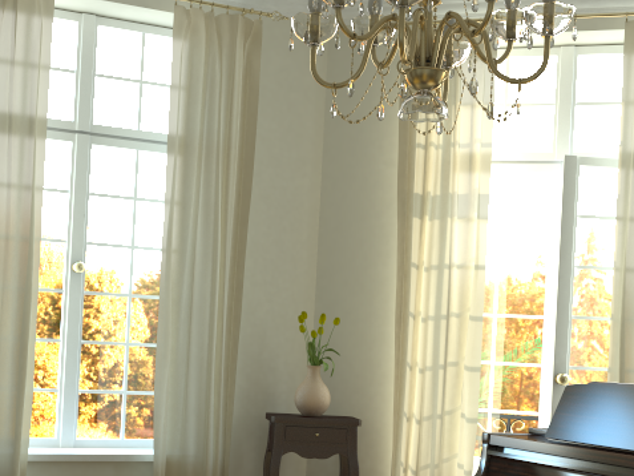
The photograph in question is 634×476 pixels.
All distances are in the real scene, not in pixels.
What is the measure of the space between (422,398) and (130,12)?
2791 mm

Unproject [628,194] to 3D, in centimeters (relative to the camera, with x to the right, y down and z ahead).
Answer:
(170, -23, 662)

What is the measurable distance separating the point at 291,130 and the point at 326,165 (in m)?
0.30

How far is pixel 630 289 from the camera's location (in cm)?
649

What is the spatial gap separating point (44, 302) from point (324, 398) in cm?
171

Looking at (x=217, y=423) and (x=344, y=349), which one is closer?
(x=217, y=423)

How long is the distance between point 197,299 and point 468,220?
1.62 metres

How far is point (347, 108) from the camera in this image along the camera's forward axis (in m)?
7.30

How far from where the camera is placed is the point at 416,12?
303 centimetres

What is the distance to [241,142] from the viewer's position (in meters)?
6.89

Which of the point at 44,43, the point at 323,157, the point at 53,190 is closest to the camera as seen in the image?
the point at 44,43

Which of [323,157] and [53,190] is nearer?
[53,190]

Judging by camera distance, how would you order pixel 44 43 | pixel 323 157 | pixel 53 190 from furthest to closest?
pixel 323 157 → pixel 53 190 → pixel 44 43

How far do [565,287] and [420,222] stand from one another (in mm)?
902

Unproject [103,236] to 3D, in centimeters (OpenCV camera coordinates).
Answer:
(-126, -1, 693)

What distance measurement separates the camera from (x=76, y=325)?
6.78m

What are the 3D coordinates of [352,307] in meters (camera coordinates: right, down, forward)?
(0.22, 0.42, 7.16)

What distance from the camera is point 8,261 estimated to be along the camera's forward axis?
20.0ft

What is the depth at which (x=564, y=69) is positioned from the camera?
7248 millimetres

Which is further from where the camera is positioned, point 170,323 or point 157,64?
point 157,64

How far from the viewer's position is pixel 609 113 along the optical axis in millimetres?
7183

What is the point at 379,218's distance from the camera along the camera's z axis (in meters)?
7.17

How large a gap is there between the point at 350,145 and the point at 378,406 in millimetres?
1589
